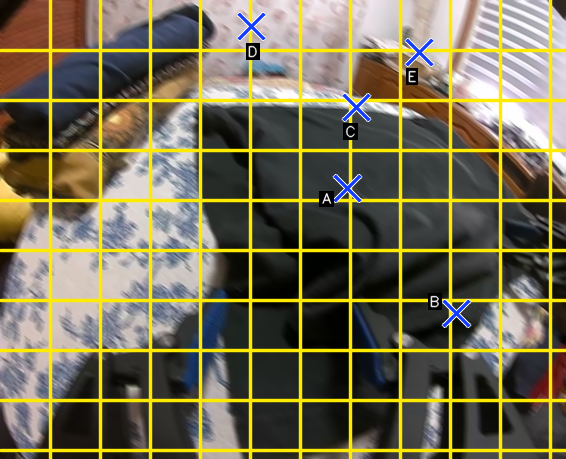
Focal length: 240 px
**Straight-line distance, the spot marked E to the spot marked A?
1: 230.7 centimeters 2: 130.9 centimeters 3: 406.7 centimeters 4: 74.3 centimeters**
1

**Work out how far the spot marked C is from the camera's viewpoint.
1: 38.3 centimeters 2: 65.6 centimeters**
1

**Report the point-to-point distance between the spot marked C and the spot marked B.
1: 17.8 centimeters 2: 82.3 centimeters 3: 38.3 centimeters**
3

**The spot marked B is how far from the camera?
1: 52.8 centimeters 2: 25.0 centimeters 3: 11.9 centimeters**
3

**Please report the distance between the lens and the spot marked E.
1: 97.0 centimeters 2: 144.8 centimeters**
2

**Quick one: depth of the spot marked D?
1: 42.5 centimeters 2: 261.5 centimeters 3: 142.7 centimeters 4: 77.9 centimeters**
3

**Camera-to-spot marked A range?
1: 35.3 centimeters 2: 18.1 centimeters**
2

